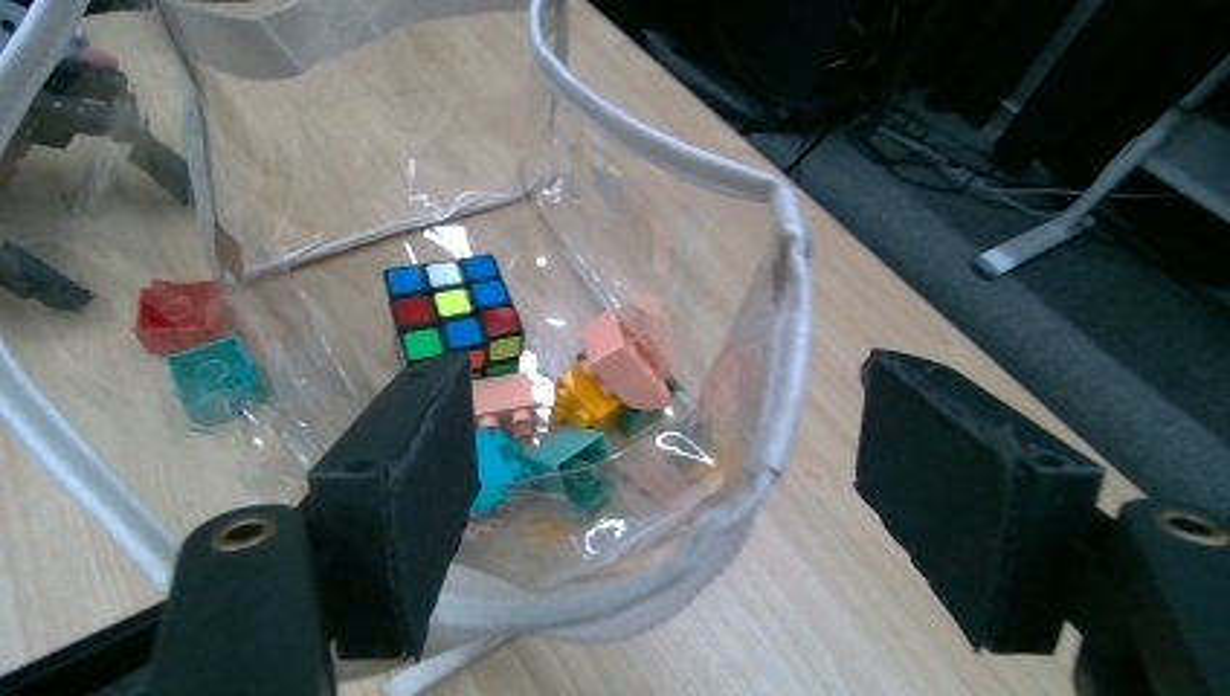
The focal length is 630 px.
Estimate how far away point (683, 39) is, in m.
1.72
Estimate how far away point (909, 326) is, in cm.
43.8
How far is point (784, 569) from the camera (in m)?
0.32
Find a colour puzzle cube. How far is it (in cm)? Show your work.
Pixel: (451, 303)
Opposite edges: (394, 328), (515, 311)
Size in the image = √((515 − 394)² + (328 − 311)²) = 122 px
Physical size ≈ 5.5 cm
Distance = focal length × physical size ÷ size in the image = 630 × 5.5 ÷ 122 = 28.4 cm
